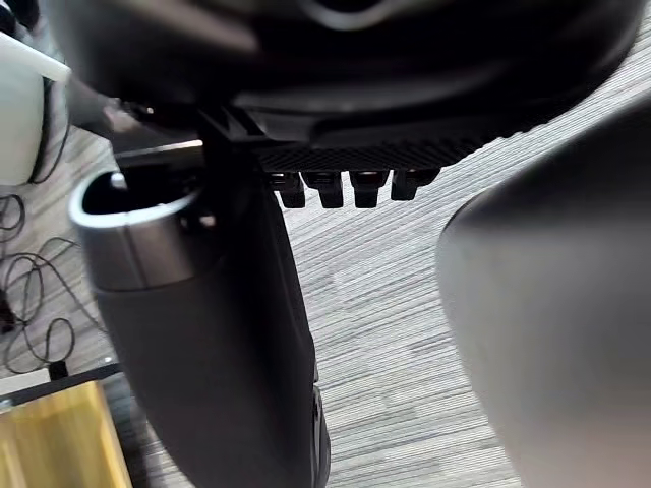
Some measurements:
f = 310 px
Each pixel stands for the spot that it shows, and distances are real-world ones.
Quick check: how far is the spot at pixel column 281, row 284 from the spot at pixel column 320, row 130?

Roughly 3 centimetres

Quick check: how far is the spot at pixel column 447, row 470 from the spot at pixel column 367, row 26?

Roughly 69 centimetres

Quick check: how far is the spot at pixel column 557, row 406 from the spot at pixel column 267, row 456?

Roughly 11 centimetres

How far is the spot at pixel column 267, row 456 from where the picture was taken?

Roughly 6 centimetres

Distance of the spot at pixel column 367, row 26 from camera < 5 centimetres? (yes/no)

Yes

